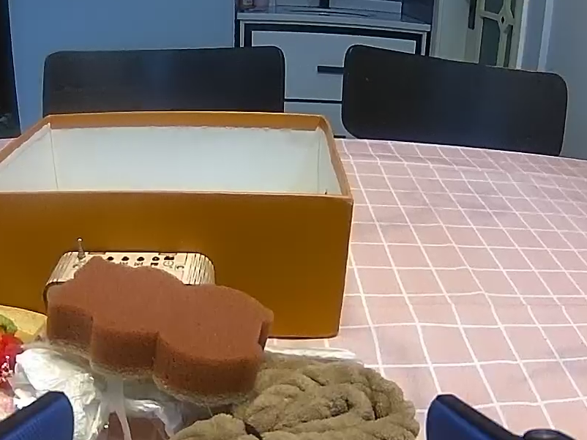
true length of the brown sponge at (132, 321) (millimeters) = 117
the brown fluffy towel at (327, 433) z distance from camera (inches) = 10
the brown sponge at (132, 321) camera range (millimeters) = 275
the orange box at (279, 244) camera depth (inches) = 15
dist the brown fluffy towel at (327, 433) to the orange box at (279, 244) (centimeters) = 15
